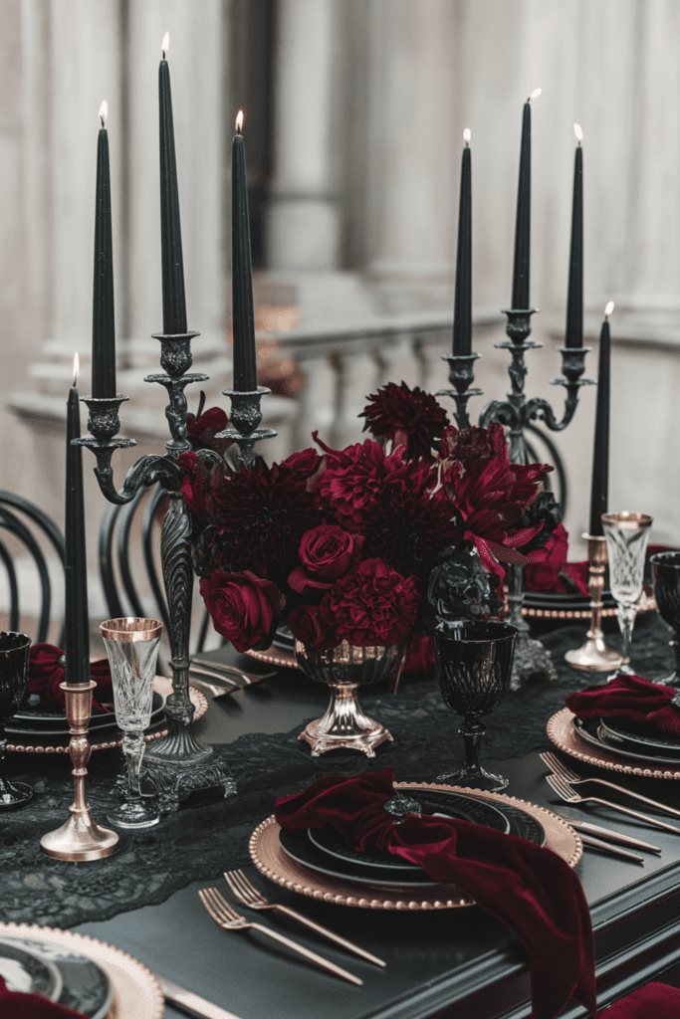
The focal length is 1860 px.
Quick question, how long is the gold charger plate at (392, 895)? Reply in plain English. close to 0.32 metres
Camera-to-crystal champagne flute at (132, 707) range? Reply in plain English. About 1.97 metres from the camera.
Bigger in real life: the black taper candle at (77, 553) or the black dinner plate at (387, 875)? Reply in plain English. The black taper candle, by longest dimension.
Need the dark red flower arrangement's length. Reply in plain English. Best guess, 0.39 metres.
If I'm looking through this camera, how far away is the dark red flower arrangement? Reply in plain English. About 2.05 metres from the camera.
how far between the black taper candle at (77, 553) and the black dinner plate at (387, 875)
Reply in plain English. Estimated: 0.45 metres.
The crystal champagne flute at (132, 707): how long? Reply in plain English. Best guess, 0.22 metres.
